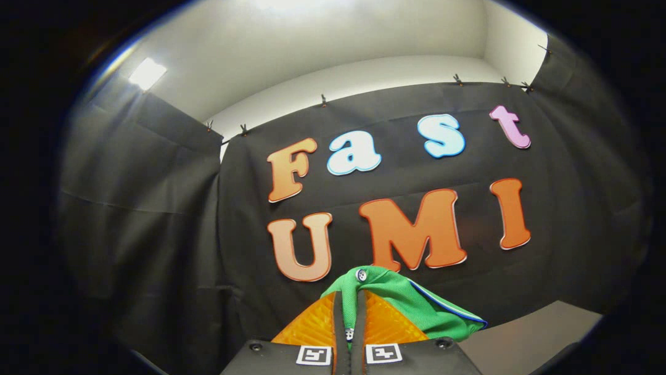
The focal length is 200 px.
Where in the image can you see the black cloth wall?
[153, 238]

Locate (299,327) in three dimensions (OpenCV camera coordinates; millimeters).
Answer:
(-19, 81, 79)

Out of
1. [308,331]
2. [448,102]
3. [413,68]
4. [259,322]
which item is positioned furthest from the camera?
[413,68]

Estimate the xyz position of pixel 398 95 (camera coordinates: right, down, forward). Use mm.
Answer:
(350, -607, 996)

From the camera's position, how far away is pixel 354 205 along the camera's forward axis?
814 mm

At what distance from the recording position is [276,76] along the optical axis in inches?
72.35

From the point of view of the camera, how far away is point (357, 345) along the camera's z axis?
6.3 cm

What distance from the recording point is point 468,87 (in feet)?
2.808

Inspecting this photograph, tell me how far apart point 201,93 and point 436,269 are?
9.555 ft

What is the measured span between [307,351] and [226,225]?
1071 millimetres

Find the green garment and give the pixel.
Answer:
(409, 300)

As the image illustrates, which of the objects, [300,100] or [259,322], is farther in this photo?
[300,100]

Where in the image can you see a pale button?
[361,275]

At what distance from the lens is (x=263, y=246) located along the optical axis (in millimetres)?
907

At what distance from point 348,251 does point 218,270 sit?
650 mm

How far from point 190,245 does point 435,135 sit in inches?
50.06

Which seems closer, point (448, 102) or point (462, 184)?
point (462, 184)

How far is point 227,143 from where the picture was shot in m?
1.323

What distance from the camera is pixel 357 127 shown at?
3.248 ft

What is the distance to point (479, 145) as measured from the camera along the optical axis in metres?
0.722
